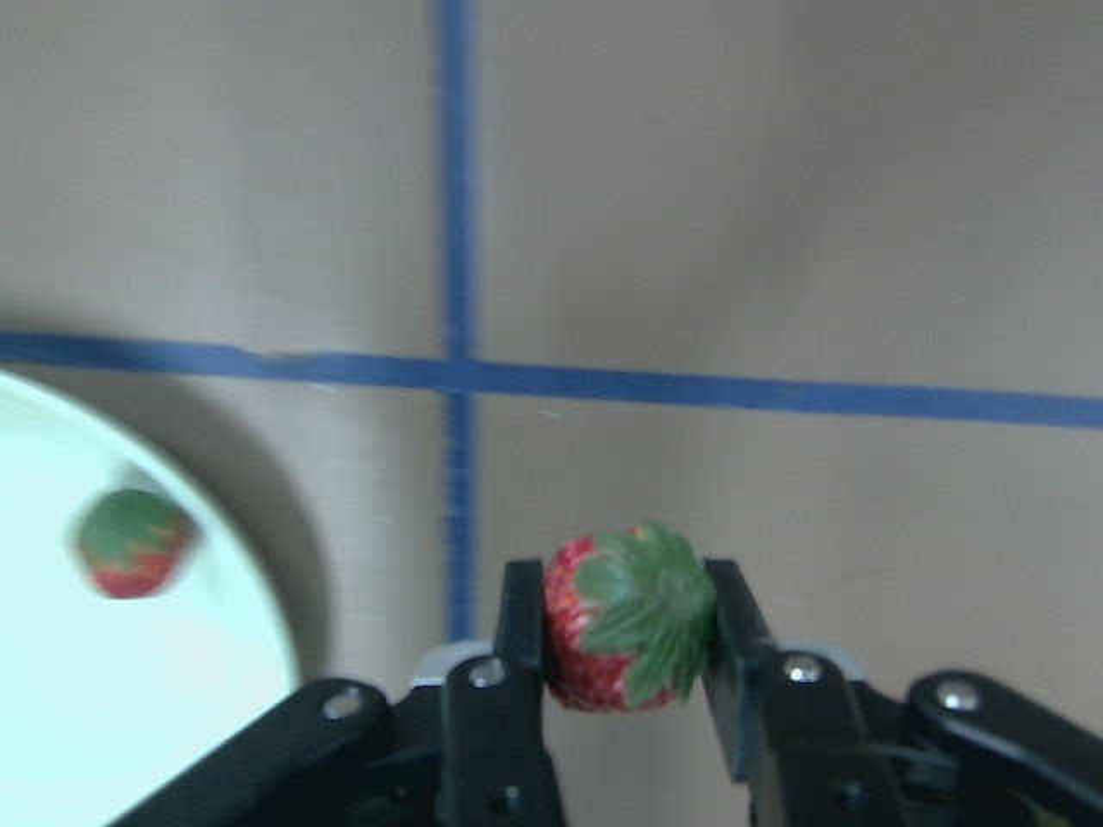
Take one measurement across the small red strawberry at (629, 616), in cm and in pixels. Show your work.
Actual size ≈ 3.0 cm
Edges: (626, 534), (634, 709)
Apparent size = √((634 − 626)² + (709 − 534)²) = 175 px
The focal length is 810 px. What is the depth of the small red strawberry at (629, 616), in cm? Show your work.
Distance from the camera = focal length × actual size ÷ apparent size = 810 × 3.0 ÷ 175 = 13.9 cm
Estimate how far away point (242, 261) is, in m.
0.23
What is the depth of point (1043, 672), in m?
0.28
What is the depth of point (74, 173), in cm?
22.0
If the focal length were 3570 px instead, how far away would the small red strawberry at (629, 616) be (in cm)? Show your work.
Distance from the camera = focal length × actual size ÷ apparent size = 3570 × 3.0 ÷ 175 = 61.2 cm
